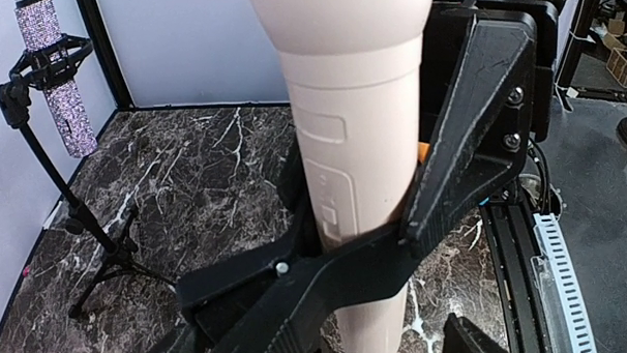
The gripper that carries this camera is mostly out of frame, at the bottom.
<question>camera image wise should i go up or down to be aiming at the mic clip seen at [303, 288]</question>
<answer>up</answer>
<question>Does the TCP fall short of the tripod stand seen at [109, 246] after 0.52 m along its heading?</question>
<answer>No</answer>
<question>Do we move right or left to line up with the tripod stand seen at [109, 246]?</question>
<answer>left</answer>
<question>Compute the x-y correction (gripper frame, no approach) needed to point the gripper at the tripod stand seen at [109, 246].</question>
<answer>Left by 0.254 m, down by 0.169 m</answer>
